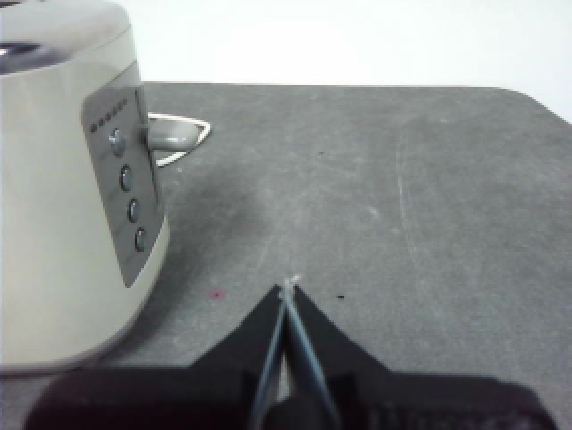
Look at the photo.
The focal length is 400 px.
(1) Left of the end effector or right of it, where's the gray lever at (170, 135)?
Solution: left
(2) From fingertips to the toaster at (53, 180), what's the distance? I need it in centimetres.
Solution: 11.5
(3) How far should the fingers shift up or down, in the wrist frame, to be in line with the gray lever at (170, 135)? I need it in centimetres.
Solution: 2.8 up
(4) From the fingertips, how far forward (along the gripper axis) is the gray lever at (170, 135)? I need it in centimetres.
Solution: 13.5
